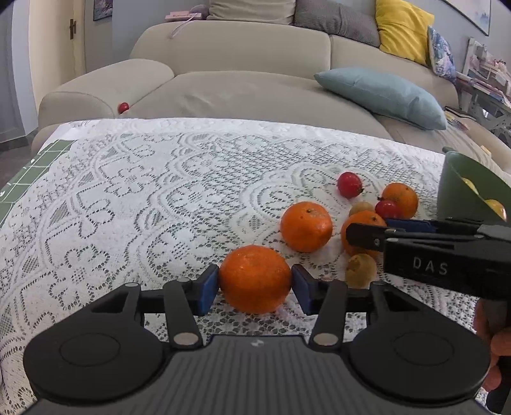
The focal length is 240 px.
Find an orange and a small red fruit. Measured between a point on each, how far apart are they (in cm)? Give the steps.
Orange: pixel (254, 277), depth ≈ 13.1 cm
Small red fruit: pixel (350, 188), depth ≈ 25.8 cm
Offset across the image ≈ 12.6 cm
Depth offset = 25.8 - 13.1 = 12.7 cm
Total distance = sqrt(offset across the image^2 + depth offset^2) = sqrt(12.6^2 + 12.7^2) = 17.9 cm
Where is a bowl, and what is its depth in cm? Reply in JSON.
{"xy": [458, 202], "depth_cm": 19.0}
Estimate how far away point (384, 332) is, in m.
0.055
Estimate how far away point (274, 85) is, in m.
0.646
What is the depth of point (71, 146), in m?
0.324
